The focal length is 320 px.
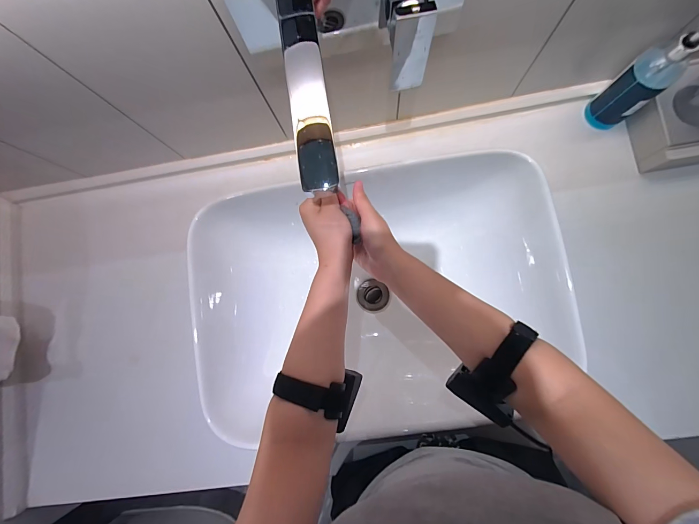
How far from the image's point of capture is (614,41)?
20.30 inches

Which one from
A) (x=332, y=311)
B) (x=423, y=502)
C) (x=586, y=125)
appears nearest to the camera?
(x=423, y=502)

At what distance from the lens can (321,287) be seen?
1.196ft

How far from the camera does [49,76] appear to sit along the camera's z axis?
1.377 ft

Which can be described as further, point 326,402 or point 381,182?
point 381,182

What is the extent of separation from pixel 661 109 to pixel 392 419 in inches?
25.58

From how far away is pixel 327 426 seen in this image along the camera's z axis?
32.7 centimetres

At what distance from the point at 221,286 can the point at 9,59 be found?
37.1 cm

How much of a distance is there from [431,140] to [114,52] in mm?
501

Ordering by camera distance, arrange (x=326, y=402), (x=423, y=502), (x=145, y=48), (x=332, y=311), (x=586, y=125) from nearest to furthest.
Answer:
(x=423, y=502) < (x=326, y=402) < (x=332, y=311) < (x=145, y=48) < (x=586, y=125)

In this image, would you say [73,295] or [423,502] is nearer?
[423,502]

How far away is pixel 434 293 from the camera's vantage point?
34.6cm

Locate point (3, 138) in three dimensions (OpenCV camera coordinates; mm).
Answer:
(-485, -173, 447)

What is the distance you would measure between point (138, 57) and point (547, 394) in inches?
24.03

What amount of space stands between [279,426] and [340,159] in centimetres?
46.3

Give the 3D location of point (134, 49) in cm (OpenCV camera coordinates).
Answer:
(-28.0, -27.7, 41.5)

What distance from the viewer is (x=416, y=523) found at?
0.200 m

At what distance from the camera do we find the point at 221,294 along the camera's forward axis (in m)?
0.504

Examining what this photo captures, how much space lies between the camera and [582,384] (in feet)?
0.880

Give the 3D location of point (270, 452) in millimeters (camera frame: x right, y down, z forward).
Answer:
(-73, 177, 297)

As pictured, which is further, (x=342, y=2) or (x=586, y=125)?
(x=342, y=2)

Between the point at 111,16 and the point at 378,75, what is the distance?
1.107 ft

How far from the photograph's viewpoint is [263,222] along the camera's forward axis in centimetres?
55.1
